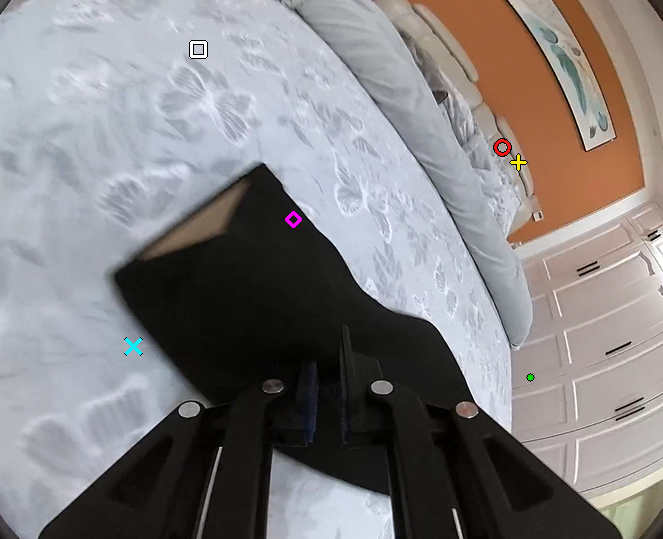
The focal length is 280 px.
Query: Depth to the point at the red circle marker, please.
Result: I'd say 141.6 centimeters.
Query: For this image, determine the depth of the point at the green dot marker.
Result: About 139.9 centimeters from the camera.
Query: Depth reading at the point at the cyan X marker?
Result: Roughly 13.8 centimeters from the viewpoint.
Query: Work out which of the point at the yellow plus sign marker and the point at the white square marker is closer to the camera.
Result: The closer one is the point at the white square marker.
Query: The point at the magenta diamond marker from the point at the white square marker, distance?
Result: It's about 28.7 centimeters.
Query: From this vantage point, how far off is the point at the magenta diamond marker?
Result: 26.7 centimeters, roughly.
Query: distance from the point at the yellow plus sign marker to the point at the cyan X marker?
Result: Roughly 210.9 centimeters.
